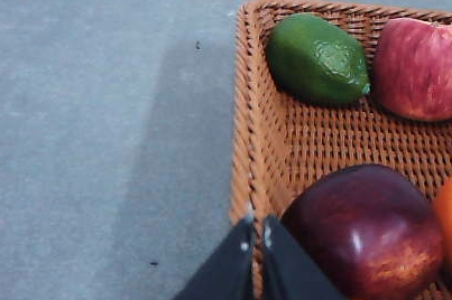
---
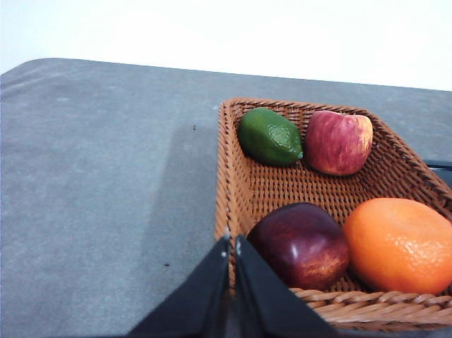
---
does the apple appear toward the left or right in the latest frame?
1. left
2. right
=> 2
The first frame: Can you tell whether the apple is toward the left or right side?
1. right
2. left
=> 1
